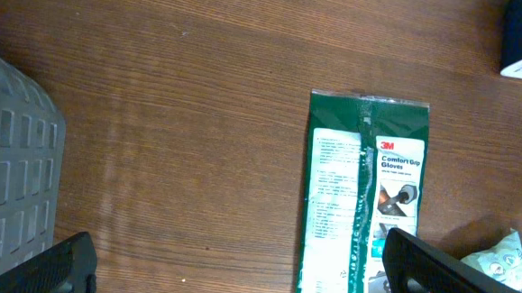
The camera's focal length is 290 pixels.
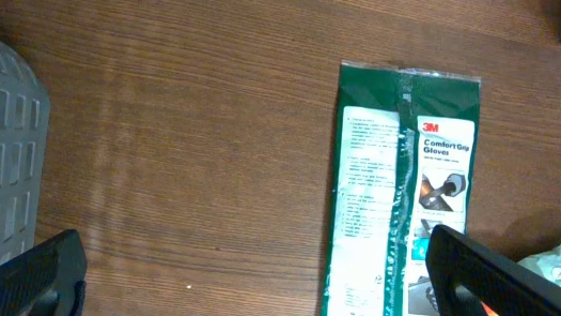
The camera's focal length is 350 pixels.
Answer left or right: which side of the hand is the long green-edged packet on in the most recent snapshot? right
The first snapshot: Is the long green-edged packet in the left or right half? right
